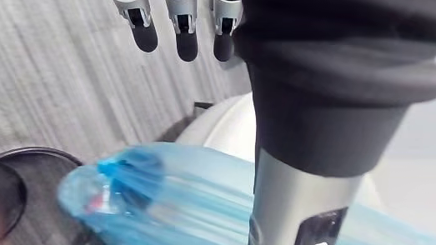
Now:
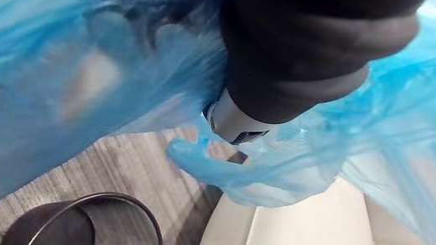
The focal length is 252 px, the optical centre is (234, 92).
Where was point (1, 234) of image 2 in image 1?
out of view
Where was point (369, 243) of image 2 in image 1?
hidden
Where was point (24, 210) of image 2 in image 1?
out of view
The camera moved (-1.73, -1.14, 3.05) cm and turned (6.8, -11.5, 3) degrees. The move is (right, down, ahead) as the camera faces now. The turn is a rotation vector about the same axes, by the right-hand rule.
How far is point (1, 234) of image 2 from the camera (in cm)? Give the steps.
Same point in image 1: out of view, so can't triangulate
Depth by eye ~ 50.1 cm
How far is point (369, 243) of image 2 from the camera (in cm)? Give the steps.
Same point in image 1: hidden, so can't triangulate
Depth by eye ~ 81.1 cm
